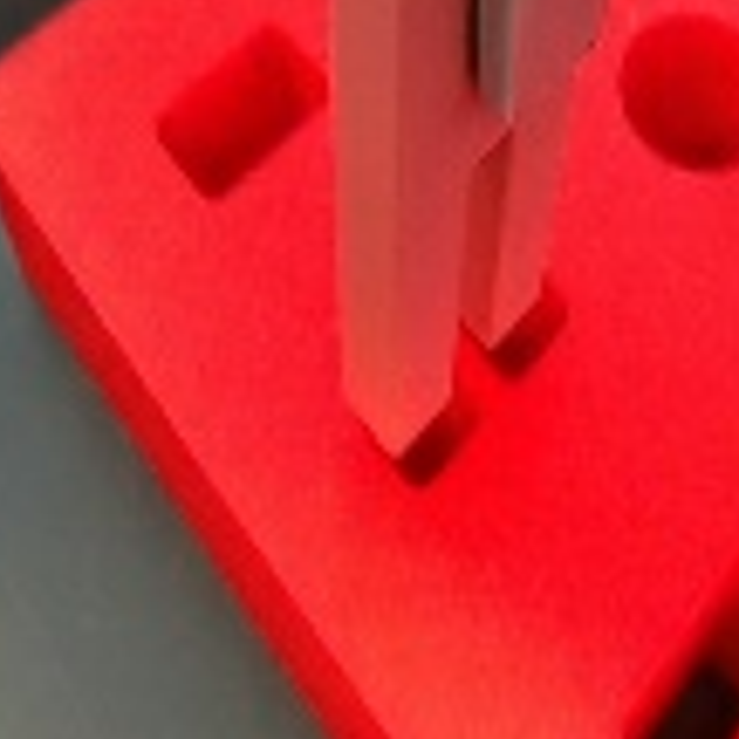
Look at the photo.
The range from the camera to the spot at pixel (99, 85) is 0.241m.
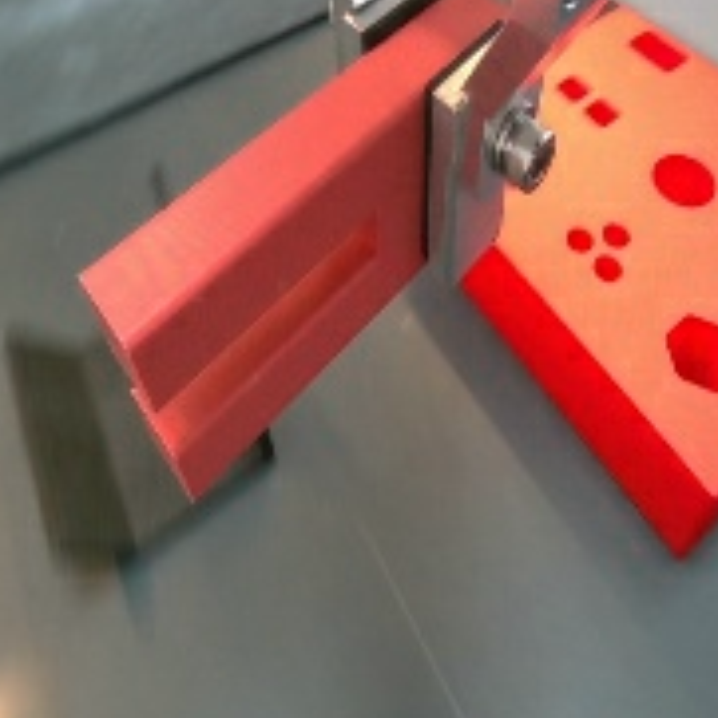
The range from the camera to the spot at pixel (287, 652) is 0.295m.
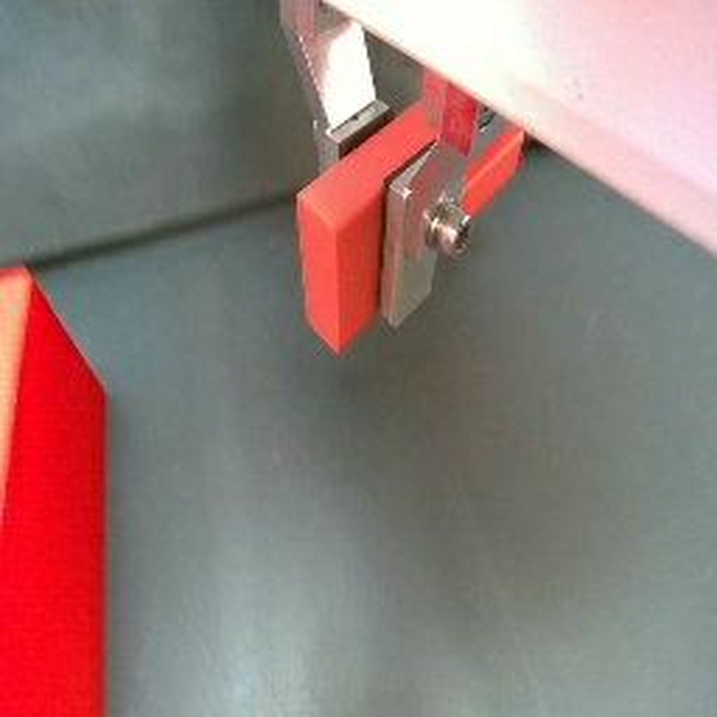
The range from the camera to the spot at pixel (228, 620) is 0.133m.
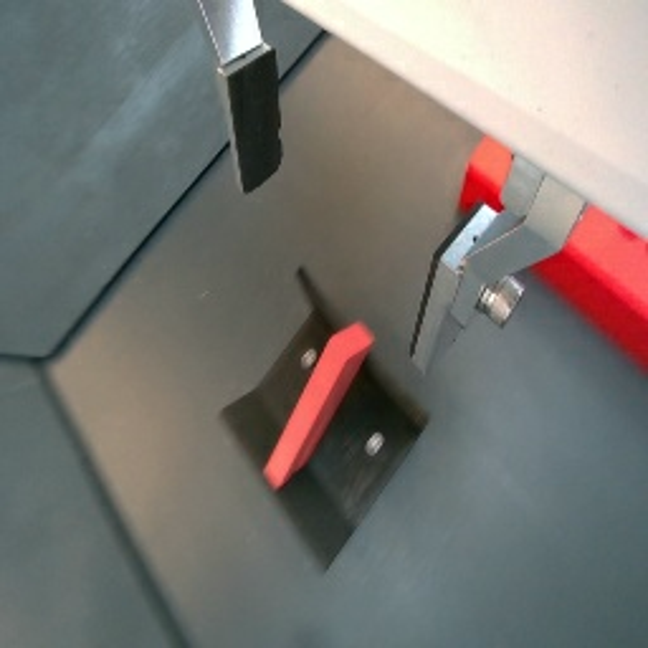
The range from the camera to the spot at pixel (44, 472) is 0.337m.
